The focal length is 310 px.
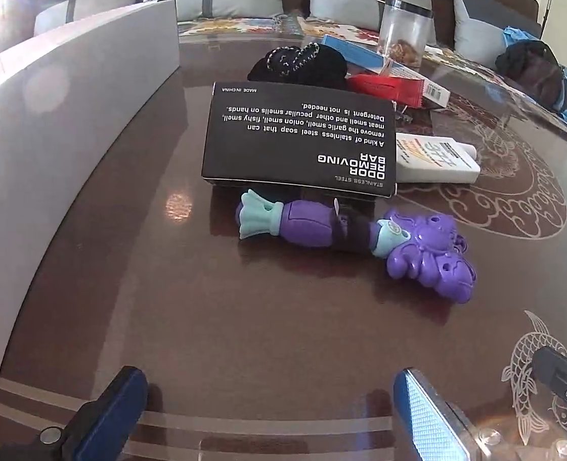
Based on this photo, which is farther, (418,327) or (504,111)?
(504,111)

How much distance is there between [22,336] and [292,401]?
0.456 feet

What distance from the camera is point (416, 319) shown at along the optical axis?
0.14 meters

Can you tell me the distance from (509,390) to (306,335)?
0.369 ft

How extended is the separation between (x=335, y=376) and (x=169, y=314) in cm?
7.8

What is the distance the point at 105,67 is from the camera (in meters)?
0.19

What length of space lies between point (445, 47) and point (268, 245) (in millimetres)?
1529

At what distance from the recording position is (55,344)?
0.11m

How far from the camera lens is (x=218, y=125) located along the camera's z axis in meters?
0.16

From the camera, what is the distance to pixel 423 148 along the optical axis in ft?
0.72

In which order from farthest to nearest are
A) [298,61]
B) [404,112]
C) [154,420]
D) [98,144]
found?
[404,112] → [298,61] → [98,144] → [154,420]

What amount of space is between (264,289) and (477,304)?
0.12 m

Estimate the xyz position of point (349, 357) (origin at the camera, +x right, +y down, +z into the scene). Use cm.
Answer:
(2.9, 5.3, 12.2)

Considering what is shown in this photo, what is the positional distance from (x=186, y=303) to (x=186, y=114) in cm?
19.0

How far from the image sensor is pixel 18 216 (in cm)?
11.9

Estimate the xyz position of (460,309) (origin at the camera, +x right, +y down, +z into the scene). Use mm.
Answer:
(95, 38, 143)

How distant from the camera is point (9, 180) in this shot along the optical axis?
4.30 inches

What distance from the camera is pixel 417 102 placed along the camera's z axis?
0.23 metres

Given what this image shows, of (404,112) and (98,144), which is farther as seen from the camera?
(404,112)

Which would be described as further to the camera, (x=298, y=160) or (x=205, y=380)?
(x=298, y=160)

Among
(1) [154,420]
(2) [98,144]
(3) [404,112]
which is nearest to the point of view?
(1) [154,420]

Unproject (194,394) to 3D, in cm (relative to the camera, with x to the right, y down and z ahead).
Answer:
(-3.5, 6.4, 10.6)

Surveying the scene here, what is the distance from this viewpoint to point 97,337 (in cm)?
11.8
